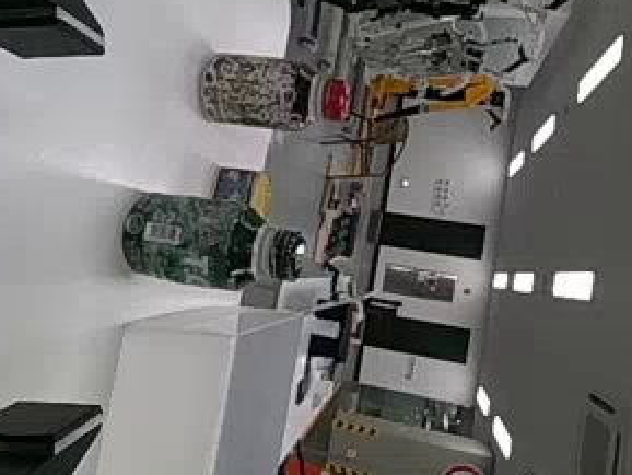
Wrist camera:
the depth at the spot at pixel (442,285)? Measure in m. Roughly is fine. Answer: The camera is 10.10 m from the spot at pixel (442,285).
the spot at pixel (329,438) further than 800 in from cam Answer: No
